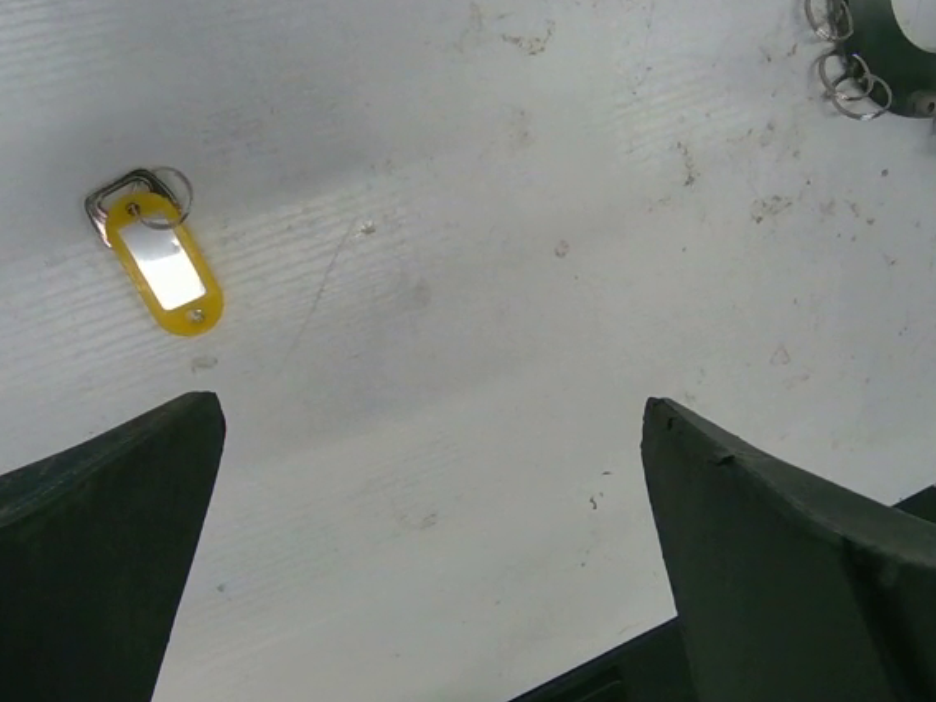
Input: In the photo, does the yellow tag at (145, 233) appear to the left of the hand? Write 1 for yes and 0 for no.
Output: 1
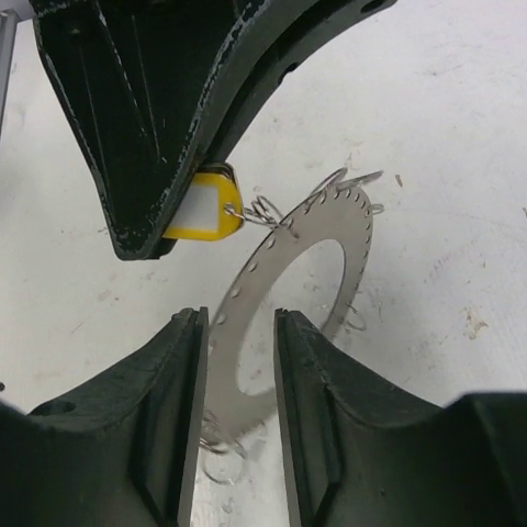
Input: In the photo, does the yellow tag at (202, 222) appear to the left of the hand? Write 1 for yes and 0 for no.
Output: 1
